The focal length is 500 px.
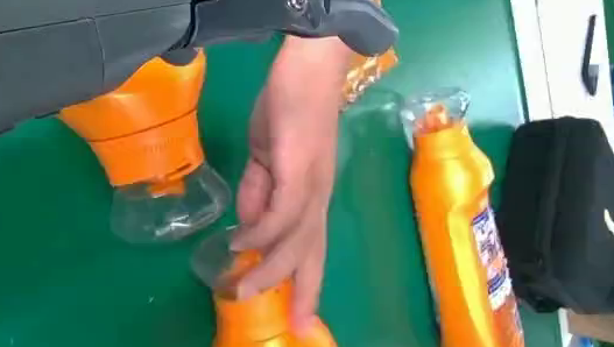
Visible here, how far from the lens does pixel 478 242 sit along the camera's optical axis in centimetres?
45.6

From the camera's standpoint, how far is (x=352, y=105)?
421 millimetres

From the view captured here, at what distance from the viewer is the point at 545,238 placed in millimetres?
587

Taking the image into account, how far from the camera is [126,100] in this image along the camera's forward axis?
0.204 meters

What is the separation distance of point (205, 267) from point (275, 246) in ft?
0.136

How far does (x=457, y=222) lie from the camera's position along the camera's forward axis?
44.7cm

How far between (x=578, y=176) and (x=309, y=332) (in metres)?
0.462

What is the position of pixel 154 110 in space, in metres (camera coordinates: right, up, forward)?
(-0.066, 0.027, 0.211)

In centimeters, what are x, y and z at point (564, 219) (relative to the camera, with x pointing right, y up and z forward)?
(29.1, -5.3, 59.5)

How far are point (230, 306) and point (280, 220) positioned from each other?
56mm

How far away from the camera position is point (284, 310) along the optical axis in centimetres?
27.3

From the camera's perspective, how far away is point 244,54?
333 millimetres

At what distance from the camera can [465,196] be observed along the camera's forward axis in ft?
1.449

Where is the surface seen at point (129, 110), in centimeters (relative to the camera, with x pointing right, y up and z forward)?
(-7.5, 2.7, 20.6)

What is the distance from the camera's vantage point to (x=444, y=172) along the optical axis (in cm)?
44.1

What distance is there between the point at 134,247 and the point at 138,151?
7.3cm

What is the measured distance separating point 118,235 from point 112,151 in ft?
0.206
